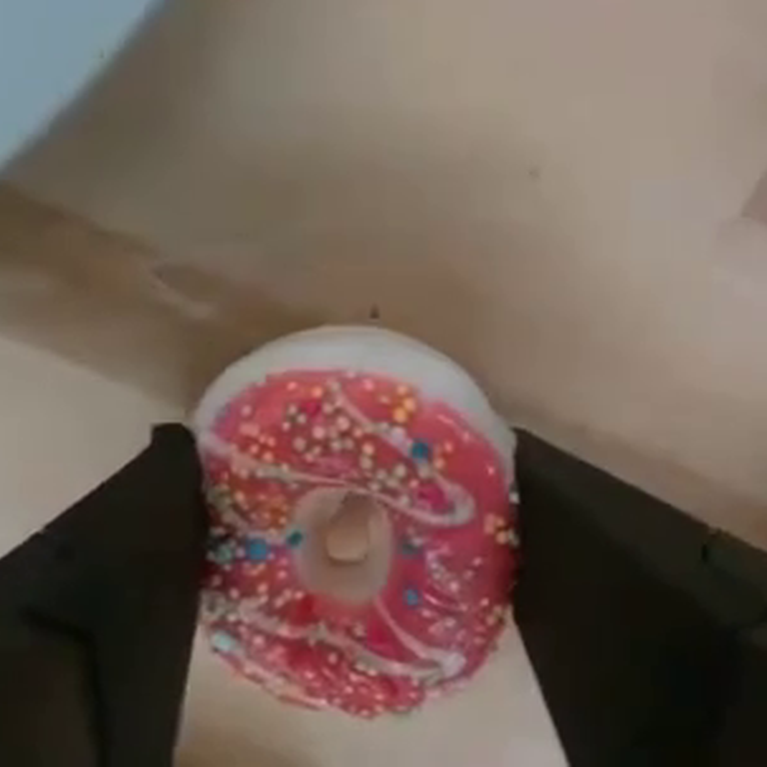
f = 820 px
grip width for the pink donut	3.5 cm
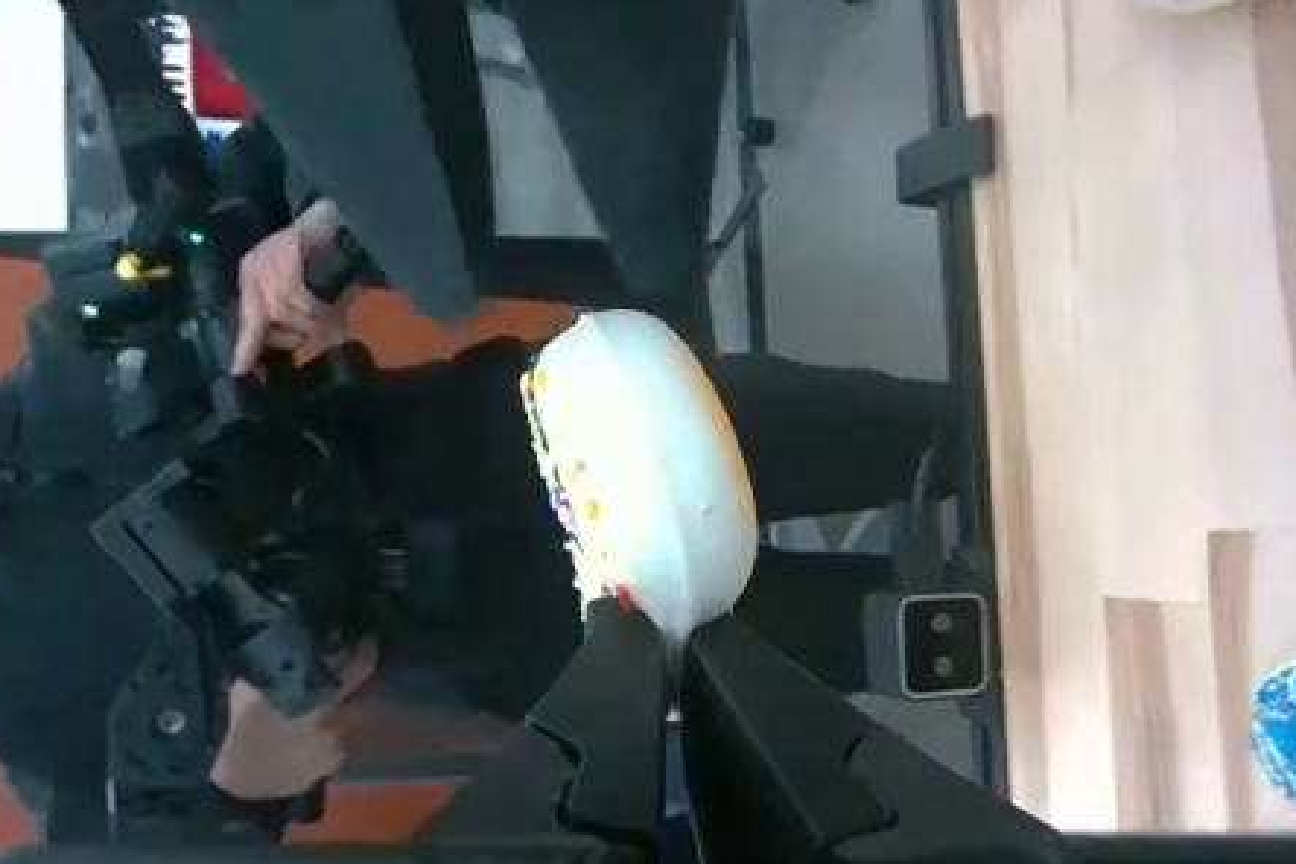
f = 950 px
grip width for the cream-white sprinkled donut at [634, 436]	2.0 cm
